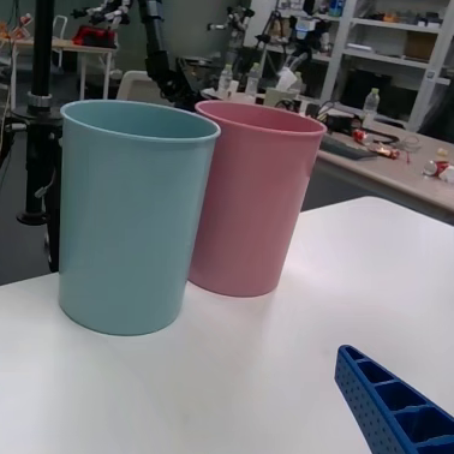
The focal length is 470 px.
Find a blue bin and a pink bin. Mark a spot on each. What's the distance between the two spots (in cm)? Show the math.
Blue bin: at (132, 197), depth ~ 44.1 cm
Pink bin: at (261, 173), depth ~ 54.2 cm
Gap across the image ~ 14.5 cm
Depth gap = 54.2 - 44.1 = 10.1 cm
Straight-line distance = sqrt(gap across the image**2 + depth gap**2) = sqrt(14.5**2 + 10.1**2) = 17.7 cm
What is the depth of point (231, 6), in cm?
797.9
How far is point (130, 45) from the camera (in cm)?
729.2
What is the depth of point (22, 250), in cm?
236.3
